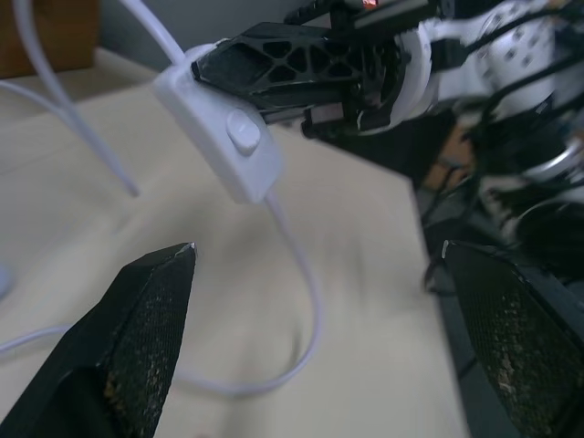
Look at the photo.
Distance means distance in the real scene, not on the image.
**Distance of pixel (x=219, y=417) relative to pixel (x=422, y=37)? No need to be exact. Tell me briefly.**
approx 9 in

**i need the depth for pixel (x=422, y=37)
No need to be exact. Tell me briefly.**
7 in or so.

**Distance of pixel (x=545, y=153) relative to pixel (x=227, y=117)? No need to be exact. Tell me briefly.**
Roughly 9 in.

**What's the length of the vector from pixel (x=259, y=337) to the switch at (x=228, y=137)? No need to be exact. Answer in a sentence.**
It's about 7 in.

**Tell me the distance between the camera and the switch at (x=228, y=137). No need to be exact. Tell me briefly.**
About 4 in from the camera.

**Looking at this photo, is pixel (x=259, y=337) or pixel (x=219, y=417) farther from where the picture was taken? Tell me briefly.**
Looks like pixel (x=259, y=337).

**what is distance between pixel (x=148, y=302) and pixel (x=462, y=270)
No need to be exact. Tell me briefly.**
3 in or so.

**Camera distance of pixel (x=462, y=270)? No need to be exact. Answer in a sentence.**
I'd estimate 4 in.

